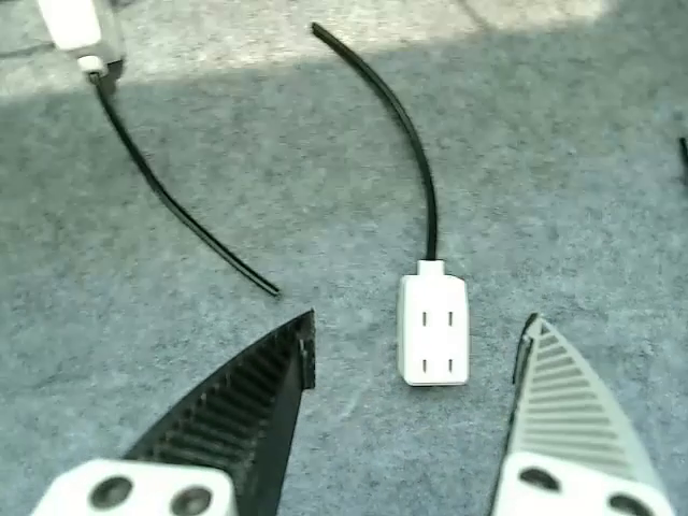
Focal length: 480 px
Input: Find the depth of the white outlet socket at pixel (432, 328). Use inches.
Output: It's about 8.5 inches away.
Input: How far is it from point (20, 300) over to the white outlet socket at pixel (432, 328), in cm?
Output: Roughly 20.3 centimeters in a straight line.
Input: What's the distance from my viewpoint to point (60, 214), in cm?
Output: Looks like 23.8 centimeters.
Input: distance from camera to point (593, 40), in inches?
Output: Estimated at 8.7 inches.
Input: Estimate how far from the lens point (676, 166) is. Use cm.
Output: Estimated at 22.5 centimeters.
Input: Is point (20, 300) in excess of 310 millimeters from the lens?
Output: nope
